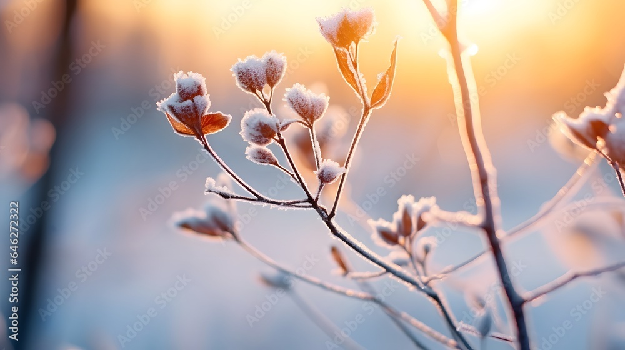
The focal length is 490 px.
### Is the gap between the camera and the cluster of frosted buds near (x=348, y=50) smaller than 0.1 m? Yes or no?
No.

### Is the gap between the camera and the curved stem near (x=349, y=158) smaller than 0.29 m? Yes or no?
Yes.

### Is the gap between the camera and the surface at (x=407, y=207) smaller than 0.09 m? Yes or no?
No.

### Is the gap between the camera and the brown leaf near (x=385, y=82) smaller than 0.3 m? Yes or no?
Yes.

### Is the gap between the camera and the surface at (x=254, y=66) smaller than 0.2 m? Yes or no?
Yes.

### Is the gap between the camera and the surface at (x=310, y=107) smaller than 0.094 m? Yes or no?
No.

### In this picture, how far from the camera is the surface at (x=259, y=149)?
Looks like 0.12 m.

